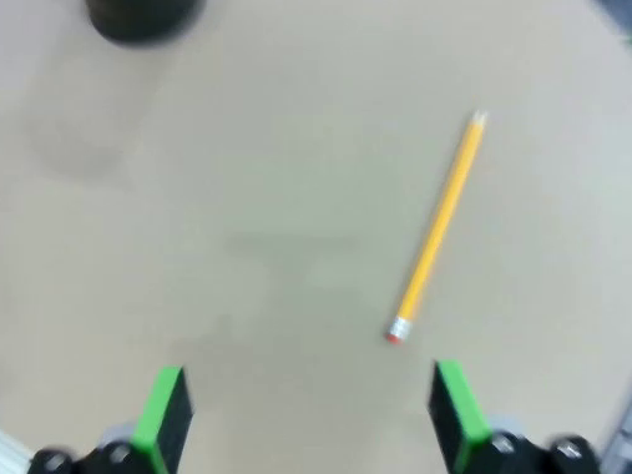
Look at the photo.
What's the length of the vector from the yellow pencil @ (x=440, y=228) to point (x=519, y=201) in cm? A rough figure will do. Answer: 8
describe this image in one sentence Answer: A wrist-camera view of a yellow pencil lying on a light grey surface, with a dark round object at the top left and two green-padded gripper fingers at the bottom.
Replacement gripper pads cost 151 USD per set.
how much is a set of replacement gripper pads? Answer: 151 USD
What distance is the yellow pencil @ (x=440, y=228) from the camera at in cm? A rough figure will do. Answer: 31
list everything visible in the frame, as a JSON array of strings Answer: ["yellow pencil", "black round object at the top edge", "two gripper fingers with green pads", "light grey surface"]
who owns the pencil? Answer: Can't tell who owns it from a photo.
